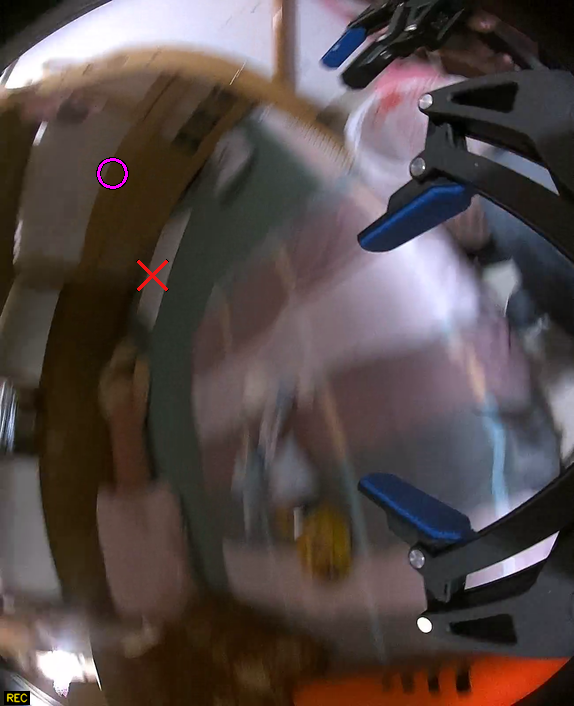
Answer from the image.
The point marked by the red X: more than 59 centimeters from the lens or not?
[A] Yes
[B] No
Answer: A
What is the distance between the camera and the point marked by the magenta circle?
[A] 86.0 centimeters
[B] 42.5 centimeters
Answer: A
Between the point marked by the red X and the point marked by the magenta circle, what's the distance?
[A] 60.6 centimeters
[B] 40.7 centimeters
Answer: A
